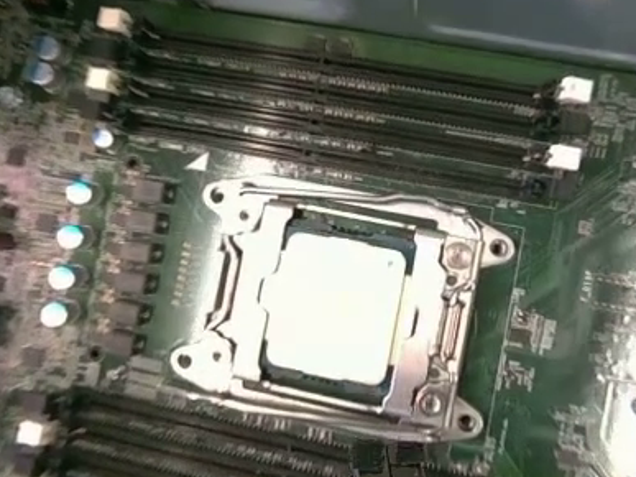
Q: Can you tell how far point [176, 97] is from the camera?
A: Looks like 22.1 cm.
Q: How far is it from point [446, 314] over to point [143, 214]?
A: Looks like 10.4 cm.
Q: What distance separates point [66, 175] from the camera?
A: 22.9 cm.
Q: Using depth, how far is point [176, 97] from point [194, 224]?
A: 4.3 cm
Q: Tell me the distance between the camera and point [30, 433].
A: 20.8 cm.
Q: the depth at point [194, 224]?
A: 22.1 cm.
